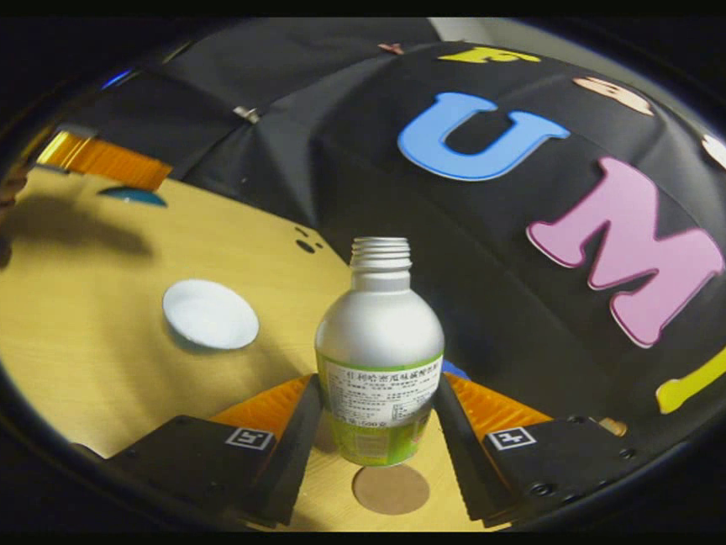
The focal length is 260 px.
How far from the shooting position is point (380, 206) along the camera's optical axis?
57.7 cm

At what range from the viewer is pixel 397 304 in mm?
115

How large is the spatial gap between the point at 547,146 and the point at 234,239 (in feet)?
2.076

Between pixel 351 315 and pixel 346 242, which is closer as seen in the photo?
pixel 351 315

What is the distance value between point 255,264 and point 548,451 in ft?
1.274

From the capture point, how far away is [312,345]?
0.288 meters

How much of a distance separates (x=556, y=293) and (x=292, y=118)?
2.454 ft

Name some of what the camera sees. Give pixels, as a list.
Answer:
- upright water bottle [379,343]
- brown round coaster [389,489]

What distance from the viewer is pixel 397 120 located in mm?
516

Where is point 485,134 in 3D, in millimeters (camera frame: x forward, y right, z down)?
(415, 254, -352)

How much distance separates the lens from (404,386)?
0.343 feet

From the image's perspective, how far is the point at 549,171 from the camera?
351mm

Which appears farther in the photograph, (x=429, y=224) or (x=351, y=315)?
(x=429, y=224)

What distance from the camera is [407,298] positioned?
11.9 centimetres

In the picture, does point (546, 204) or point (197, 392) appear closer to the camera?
point (197, 392)

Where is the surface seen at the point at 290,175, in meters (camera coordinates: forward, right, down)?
(0.618, -0.198, -0.301)

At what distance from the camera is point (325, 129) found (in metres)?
0.543

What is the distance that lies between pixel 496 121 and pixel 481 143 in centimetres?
8.9
